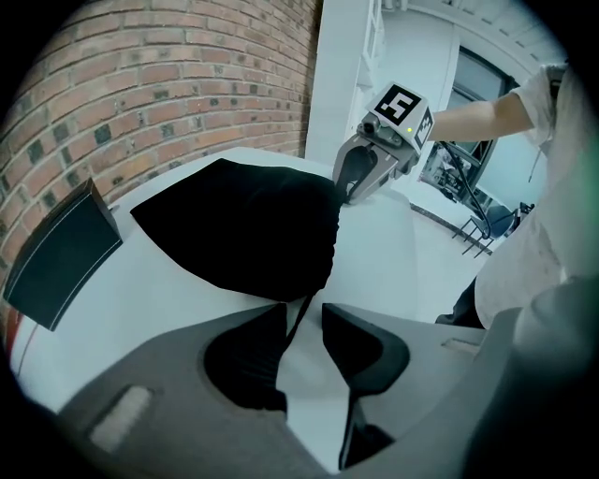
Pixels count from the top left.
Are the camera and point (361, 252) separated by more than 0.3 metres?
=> no
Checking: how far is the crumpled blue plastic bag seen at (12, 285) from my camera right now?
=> I don't see the crumpled blue plastic bag anywhere in the frame.
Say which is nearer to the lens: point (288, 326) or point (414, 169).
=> point (288, 326)
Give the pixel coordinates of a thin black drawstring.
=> (298, 321)
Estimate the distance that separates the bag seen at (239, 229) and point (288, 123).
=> 0.829 metres
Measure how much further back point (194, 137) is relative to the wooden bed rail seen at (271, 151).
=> I can't tell, because I don't see any wooden bed rail.
